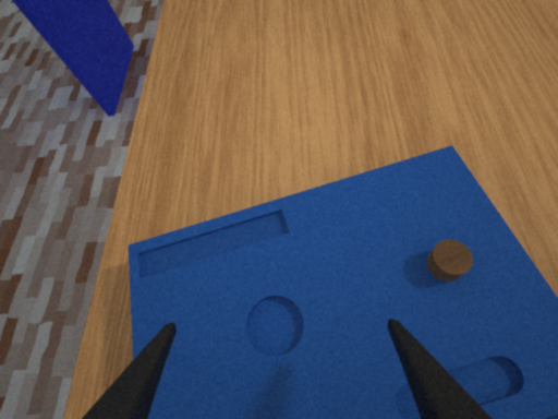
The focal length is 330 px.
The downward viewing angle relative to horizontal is 61°.
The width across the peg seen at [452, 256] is 18 millimetres.
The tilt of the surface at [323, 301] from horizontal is 0°.
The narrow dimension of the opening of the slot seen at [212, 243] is 16 millimetres.
